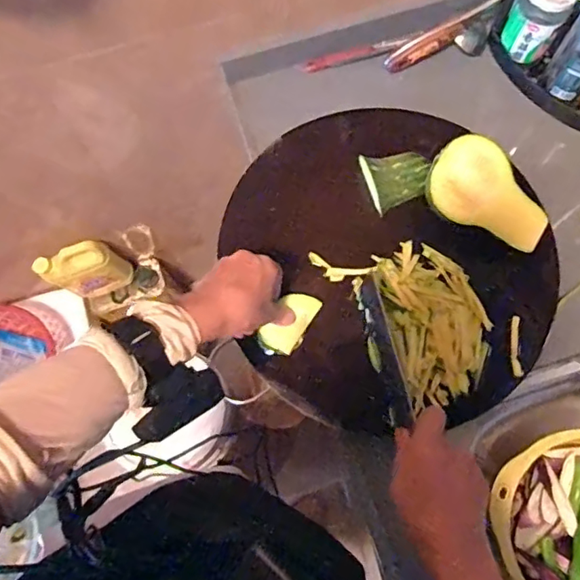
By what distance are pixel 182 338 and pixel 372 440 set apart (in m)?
0.227

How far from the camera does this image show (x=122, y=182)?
111.1 cm

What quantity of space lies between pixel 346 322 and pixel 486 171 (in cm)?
22.1

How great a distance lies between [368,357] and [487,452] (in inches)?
11.73

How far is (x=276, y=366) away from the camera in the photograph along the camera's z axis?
1.858 feet

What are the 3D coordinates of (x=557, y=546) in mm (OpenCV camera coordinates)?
(326, 311, 622)

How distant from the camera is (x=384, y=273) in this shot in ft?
1.822

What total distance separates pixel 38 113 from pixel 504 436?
2.536 feet

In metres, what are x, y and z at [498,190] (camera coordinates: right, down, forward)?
(0.224, -0.107, 0.552)

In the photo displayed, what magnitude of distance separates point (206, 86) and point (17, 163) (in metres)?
0.311

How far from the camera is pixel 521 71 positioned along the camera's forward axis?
667 millimetres

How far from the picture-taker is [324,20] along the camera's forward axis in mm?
633

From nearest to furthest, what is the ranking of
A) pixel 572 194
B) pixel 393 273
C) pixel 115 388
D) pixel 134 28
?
pixel 115 388 < pixel 393 273 < pixel 134 28 < pixel 572 194

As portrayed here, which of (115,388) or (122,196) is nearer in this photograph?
(115,388)

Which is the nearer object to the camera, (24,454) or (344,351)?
(24,454)

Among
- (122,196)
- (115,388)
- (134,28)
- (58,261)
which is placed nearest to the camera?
(115,388)

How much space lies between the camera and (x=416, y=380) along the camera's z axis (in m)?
0.531

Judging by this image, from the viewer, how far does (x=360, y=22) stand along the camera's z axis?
25.78 inches

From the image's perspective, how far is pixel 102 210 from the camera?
1.147m

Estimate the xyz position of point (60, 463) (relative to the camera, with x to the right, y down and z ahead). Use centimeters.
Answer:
(-15.0, 11.4, 35.4)

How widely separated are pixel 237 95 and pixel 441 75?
283 mm

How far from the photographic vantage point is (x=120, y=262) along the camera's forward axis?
1.159 metres

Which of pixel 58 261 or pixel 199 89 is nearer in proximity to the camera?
pixel 199 89
